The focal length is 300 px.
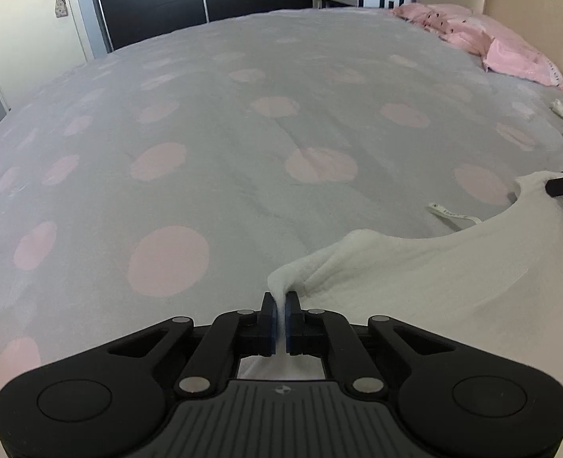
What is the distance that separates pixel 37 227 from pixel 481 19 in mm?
1378

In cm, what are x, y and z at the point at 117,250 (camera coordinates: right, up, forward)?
(-14.9, -1.9, 23.8)

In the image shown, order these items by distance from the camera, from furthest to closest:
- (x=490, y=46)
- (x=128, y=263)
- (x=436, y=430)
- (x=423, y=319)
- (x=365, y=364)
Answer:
(x=490, y=46)
(x=128, y=263)
(x=423, y=319)
(x=365, y=364)
(x=436, y=430)

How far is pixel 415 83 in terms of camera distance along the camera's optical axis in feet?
1.445

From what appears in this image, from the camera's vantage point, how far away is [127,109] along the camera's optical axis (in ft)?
1.428

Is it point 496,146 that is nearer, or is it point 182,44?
point 496,146

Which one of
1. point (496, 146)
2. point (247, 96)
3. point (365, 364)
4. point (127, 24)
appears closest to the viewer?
point (365, 364)

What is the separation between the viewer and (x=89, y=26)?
127.3 cm

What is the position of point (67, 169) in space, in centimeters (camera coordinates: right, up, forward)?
(-30.6, 8.4, 33.6)

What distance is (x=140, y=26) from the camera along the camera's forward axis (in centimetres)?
146.0

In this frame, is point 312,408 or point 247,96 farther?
point 247,96

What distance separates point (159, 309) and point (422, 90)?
1.616 ft

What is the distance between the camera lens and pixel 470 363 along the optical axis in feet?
0.197

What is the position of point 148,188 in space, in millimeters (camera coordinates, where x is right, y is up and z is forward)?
(-141, 43, 290)

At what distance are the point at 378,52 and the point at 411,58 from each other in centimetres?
7.6

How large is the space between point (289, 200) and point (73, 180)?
0.287 metres

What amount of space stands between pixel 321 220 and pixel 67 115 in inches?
23.39

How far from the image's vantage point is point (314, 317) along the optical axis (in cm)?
10.5

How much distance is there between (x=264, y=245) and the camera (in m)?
0.234

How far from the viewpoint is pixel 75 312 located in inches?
7.77

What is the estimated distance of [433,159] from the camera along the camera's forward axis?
30.0 centimetres

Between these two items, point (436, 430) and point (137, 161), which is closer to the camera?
point (436, 430)

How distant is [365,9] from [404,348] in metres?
1.400
